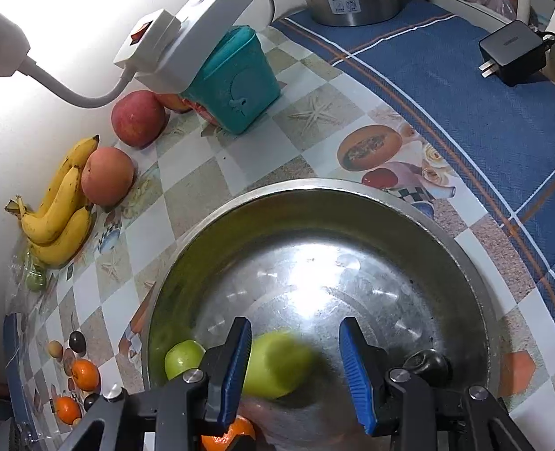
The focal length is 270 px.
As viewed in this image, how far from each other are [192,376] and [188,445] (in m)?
0.03

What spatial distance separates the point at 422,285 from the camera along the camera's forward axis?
142 millimetres

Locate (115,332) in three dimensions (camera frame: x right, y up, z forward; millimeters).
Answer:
(-175, -107, 236)

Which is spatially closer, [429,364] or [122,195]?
[429,364]

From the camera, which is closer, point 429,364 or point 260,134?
point 429,364

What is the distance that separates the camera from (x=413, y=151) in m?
0.18

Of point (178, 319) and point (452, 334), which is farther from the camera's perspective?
point (178, 319)

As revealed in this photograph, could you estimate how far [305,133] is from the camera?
22.6 cm

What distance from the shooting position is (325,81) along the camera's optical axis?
0.797ft

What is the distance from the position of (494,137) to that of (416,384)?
20.4 cm

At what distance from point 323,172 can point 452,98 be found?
0.460 ft

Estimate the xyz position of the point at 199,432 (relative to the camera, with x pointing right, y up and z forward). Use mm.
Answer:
(-24, -59, 60)

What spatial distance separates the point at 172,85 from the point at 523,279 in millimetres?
279

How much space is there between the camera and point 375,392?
0.06m

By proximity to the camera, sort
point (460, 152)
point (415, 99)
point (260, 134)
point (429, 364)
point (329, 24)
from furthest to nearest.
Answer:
point (329, 24) > point (260, 134) > point (415, 99) > point (460, 152) > point (429, 364)

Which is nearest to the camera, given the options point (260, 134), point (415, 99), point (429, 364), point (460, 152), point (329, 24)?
point (429, 364)

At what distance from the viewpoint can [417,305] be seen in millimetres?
144

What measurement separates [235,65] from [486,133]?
0.21 m

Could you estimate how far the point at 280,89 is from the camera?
0.26 metres

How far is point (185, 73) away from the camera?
171mm

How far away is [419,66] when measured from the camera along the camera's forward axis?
210 mm

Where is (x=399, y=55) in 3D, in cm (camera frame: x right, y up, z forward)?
(12.3, 18.3, 22.4)

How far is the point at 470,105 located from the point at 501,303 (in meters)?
0.17
